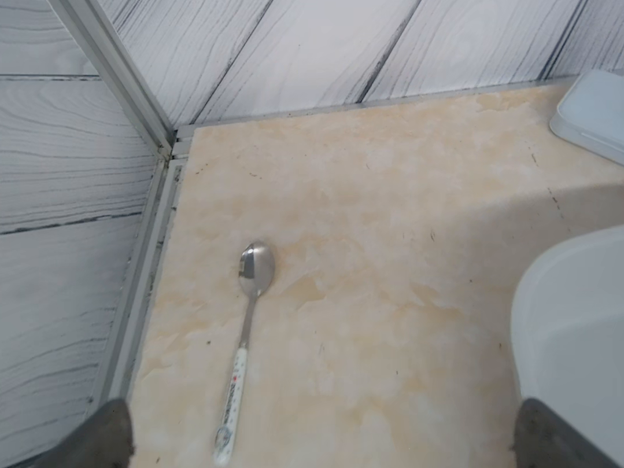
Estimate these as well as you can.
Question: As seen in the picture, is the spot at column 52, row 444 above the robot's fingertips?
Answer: No.

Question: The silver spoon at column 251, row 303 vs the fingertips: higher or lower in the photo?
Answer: Higher.

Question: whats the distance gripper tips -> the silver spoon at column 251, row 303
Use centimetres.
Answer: Roughly 26.9 cm.

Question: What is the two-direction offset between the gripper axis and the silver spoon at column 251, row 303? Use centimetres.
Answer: 5.4 cm to the left and 16.0 cm down.

